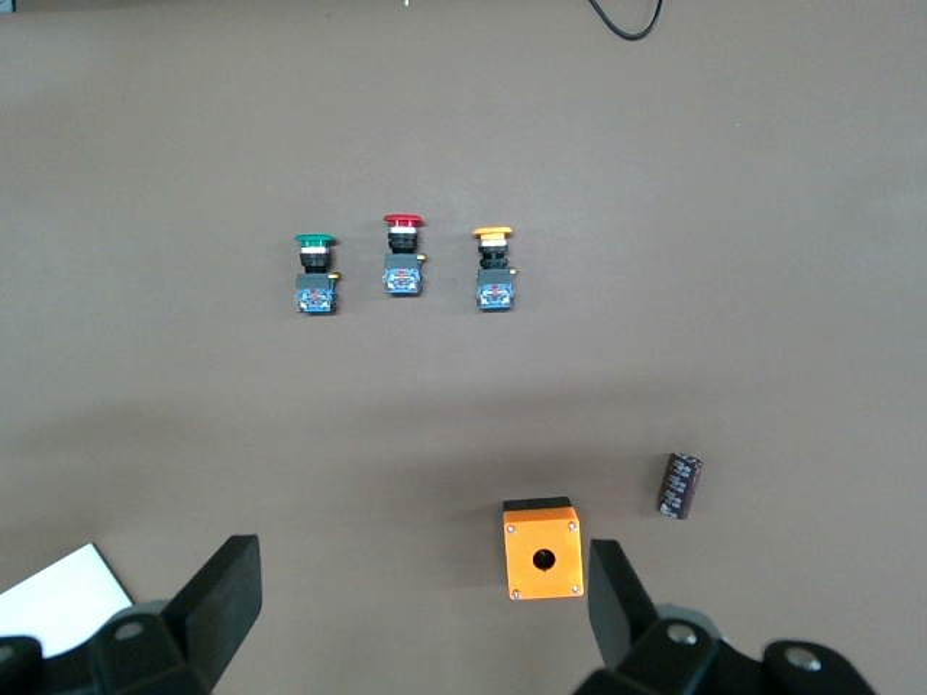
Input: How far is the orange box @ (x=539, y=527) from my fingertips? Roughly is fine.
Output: 0.40 m.
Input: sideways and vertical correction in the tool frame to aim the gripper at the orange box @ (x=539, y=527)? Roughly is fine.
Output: Right 0.08 m; down 0.15 m.
